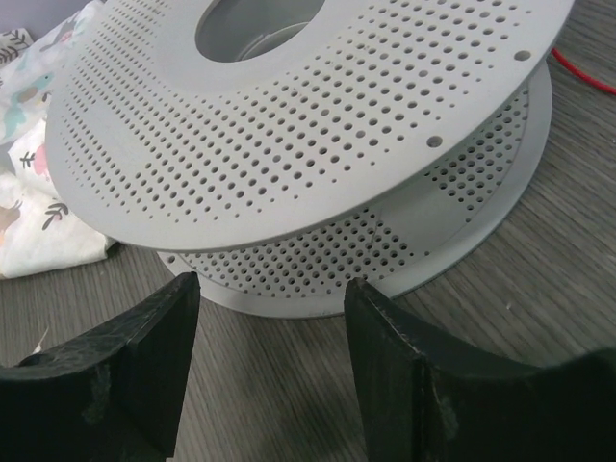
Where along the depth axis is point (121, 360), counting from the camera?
0.076 meters or so.

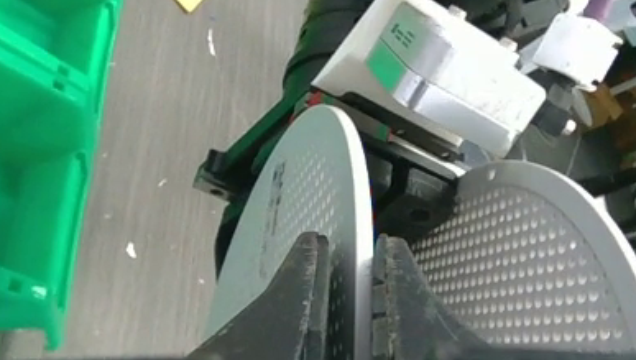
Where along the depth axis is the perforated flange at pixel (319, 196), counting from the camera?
0.156 meters or so.

